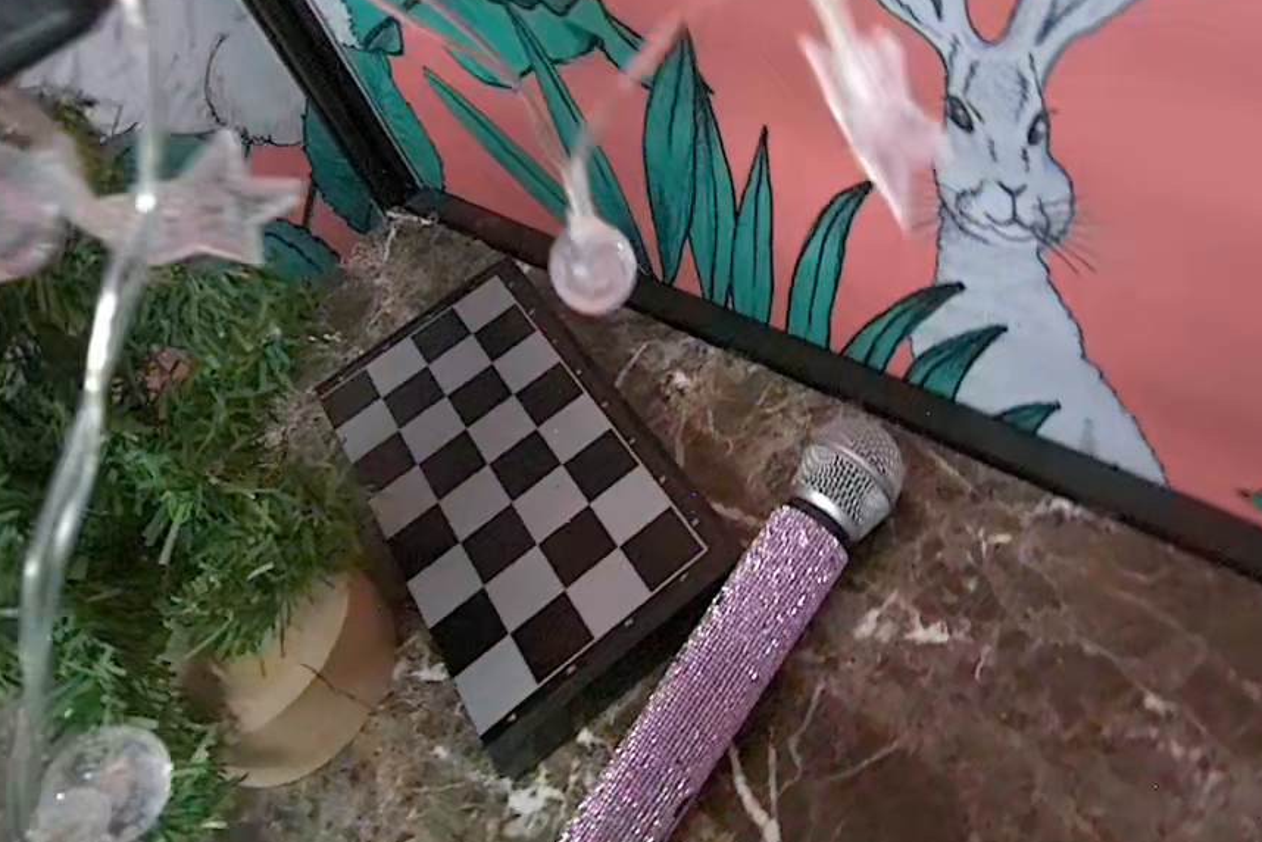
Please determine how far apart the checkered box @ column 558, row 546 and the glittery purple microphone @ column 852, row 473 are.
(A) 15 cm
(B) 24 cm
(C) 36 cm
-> A
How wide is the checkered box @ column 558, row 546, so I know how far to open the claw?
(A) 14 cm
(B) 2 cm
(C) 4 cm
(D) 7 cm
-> A
